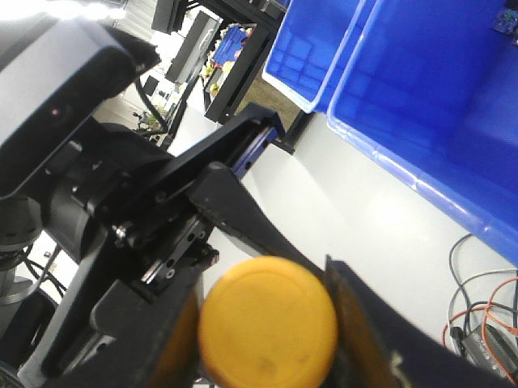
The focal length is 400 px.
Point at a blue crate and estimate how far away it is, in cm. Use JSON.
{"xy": [425, 97], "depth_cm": 47.3}
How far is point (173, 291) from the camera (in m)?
0.096
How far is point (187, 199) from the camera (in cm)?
18.5
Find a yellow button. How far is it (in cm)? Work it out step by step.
Position in the image: (267, 335)
Opposite edges: (200, 322), (336, 322)
Apparent span = 336 − 200 = 136 px
True span ≈ 3.3 cm
Distance from the camera = focal length × true span / apparent span = 400 × 3.3 / 136 = 9.7 cm
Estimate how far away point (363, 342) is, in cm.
8.1
